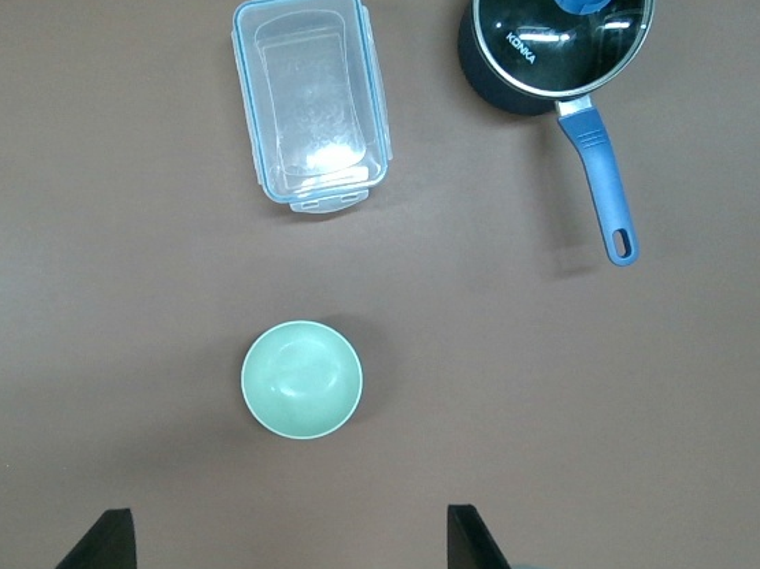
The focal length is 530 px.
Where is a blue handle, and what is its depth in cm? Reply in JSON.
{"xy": [584, 126], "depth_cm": 52.6}
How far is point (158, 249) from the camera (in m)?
0.62
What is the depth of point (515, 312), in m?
0.62
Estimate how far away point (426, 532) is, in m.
0.66
